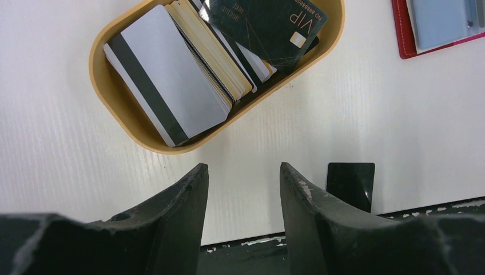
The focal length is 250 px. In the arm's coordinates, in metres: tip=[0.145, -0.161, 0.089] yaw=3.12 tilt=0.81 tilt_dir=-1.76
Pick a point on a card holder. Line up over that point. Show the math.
Card holder: pixel (406, 42)
Spot straight below the gripper: (228, 150)
Error right in the picture ≈ 0.178 m
Error up in the picture ≈ 0.104 m
Picture right, in the arm's axes = (cos(yaw), sin(yaw)) = (cos(3.12), sin(3.12)) = (-1.000, 0.022)
Picture up, in the arm's axes = (-sin(yaw), cos(yaw)) = (-0.022, -1.000)
Move = error right × picture right + error up × picture up = 0.178 × (-1.000, 0.022) + 0.104 × (-0.022, -1.000) = (-0.180, -0.100) m
New position = tip + move = (0.145, -0.161) + (-0.180, -0.100) = (-0.035, -0.261) m
Distance to move = √((-0.180)² + (-0.100)²) = 0.206 m
Already lined up (within 0.02 m)? 0.206 ≥ 0.02, so no
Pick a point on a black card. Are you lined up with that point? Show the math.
Black card: pixel (273, 26)
Spot straight below the gripper: (228, 150)
Error right in the picture ≈ 0.032 m
Error up in the picture ≈ 0.101 m
Picture right, in the arm's axes = (cos(yaw), sin(yaw)) = (cos(3.12), sin(3.12)) = (-1.000, 0.022)
Picture up, in the arm's axes = (-sin(yaw), cos(yaw)) = (-0.022, -1.000)
Move = error right × picture right + error up × picture up = 0.032 × (-1.000, 0.022) + 0.101 × (-0.022, -1.000) = (-0.034, -0.100) m
New position = tip + move = (0.145, -0.161) + (-0.034, -0.100) = (0.111, -0.261) m
Distance to move = √((-0.034)² + (-0.100)²) = 0.106 m
Lined up (within 0.02 m)? 0.106 ≥ 0.02, so no
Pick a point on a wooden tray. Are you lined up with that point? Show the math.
Wooden tray: pixel (111, 90)
Spot straight below the gripper: (228, 150)
Error right in the picture ≈ -0.089 m
Error up in the picture ≈ 0.052 m
Picture right, in the arm's axes = (cos(yaw), sin(yaw)) = (cos(3.12), sin(3.12)) = (-1.000, 0.022)
Picture up, in the arm's axes = (-sin(yaw), cos(yaw)) = (-0.022, -1.000)
Move = error right × picture right + error up × picture up = -0.089 × (-1.000, 0.022) + 0.052 × (-0.022, -1.000) = (0.088, -0.054) m
New position = tip + move = (0.145, -0.161) + (0.088, -0.054) = (0.233, -0.215) m
Distance to move = √(0.088² + (-0.054)²) = 0.103 m
Lined up (within 0.02 m)? 0.103 ≥ 0.02, so no
